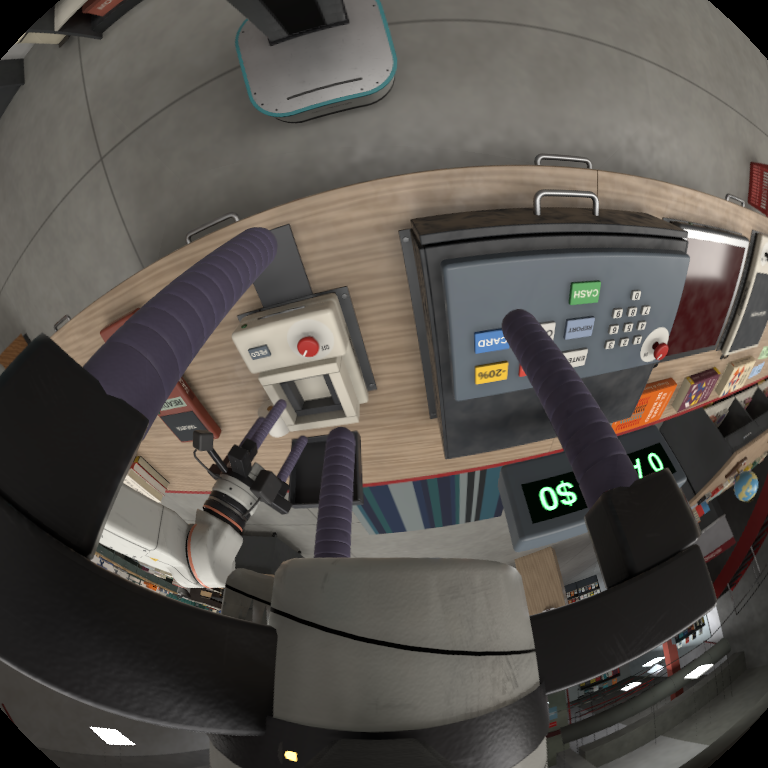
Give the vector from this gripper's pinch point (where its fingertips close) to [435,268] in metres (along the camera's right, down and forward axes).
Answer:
(0.062, -0.110, 0.182)

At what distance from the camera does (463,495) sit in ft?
8.98

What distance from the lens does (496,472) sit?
2.48m

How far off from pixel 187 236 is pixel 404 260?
42.6 cm

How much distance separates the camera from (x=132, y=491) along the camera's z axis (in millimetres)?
231

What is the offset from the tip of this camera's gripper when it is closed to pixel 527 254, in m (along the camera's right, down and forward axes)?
(0.163, -0.123, 0.149)

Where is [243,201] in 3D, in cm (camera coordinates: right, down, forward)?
(-61.7, -80.2, 106.4)

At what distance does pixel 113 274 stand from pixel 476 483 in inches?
126.17

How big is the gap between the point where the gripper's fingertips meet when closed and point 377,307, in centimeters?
35.4

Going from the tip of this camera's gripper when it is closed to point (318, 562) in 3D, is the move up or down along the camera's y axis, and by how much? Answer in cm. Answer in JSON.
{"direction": "down", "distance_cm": 4.6}

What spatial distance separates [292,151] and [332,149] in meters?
0.17

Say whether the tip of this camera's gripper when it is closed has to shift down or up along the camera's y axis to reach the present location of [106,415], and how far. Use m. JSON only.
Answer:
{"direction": "down", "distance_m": 0.024}

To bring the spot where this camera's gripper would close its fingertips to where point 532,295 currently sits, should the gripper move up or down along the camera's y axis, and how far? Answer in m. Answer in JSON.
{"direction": "up", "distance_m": 0.084}

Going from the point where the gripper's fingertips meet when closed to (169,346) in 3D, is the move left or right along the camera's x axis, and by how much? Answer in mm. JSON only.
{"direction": "left", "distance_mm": 35}

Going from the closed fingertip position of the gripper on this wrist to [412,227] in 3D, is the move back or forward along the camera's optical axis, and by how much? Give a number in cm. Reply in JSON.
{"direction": "forward", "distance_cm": 22.7}

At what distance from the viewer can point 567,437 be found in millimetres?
77

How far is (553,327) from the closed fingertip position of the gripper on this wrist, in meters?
0.30

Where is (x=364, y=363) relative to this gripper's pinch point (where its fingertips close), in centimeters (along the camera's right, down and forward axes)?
(-3.1, -1.7, 40.8)

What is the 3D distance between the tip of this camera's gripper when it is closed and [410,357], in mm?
411

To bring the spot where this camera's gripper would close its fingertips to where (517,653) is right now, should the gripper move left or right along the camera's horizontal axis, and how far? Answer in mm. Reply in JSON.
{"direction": "right", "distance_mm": 25}
